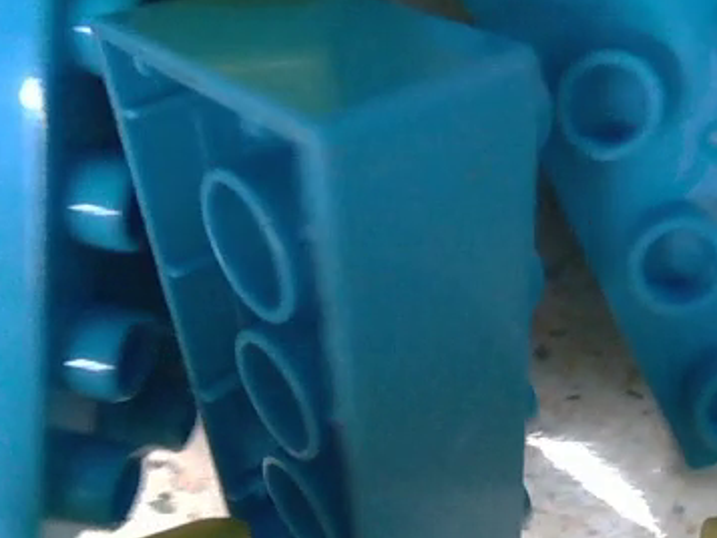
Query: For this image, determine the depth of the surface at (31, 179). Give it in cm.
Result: Estimated at 7.1 centimeters.
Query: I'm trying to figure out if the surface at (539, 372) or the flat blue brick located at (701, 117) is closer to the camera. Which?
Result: Closer: the flat blue brick located at (701, 117)
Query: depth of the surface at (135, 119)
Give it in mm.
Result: I'd estimate 66 millimeters.
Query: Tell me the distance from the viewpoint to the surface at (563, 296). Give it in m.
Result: About 0.096 meters from the camera.
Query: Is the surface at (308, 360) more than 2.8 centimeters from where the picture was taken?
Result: Yes.
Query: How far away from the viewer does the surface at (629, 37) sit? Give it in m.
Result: That's 0.066 meters.
